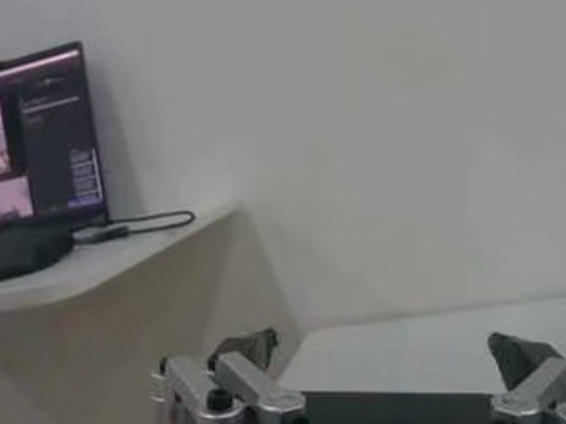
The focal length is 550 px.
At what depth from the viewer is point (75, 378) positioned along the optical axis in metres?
0.954

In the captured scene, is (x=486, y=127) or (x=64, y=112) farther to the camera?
(x=64, y=112)

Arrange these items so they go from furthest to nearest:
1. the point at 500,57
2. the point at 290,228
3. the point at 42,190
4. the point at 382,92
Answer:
the point at 42,190
the point at 290,228
the point at 382,92
the point at 500,57

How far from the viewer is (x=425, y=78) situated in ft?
2.202

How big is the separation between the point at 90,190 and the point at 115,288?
170 mm

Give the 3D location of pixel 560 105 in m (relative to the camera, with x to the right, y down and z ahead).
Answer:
(0.335, -0.129, 0.620)

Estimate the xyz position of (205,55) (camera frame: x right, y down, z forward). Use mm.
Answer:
(-103, -214, 768)

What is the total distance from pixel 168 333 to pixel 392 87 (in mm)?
502

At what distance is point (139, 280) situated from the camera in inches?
34.42

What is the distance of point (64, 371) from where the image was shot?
95.9 cm

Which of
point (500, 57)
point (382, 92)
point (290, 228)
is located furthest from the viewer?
point (290, 228)

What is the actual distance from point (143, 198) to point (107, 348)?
25.9 cm

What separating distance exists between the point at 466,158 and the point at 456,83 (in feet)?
0.311

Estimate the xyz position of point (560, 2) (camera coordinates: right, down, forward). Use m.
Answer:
(0.325, -0.247, 0.599)

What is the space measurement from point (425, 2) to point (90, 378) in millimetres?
772

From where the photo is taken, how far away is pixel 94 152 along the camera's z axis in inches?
31.71

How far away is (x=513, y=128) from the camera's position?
25.38 inches

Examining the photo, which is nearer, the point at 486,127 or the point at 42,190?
the point at 486,127

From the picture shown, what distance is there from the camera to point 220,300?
32.86 inches

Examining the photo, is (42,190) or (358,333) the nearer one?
(358,333)

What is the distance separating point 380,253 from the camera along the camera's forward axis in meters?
0.735

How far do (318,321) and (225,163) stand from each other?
0.260 meters

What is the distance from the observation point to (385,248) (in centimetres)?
73.1
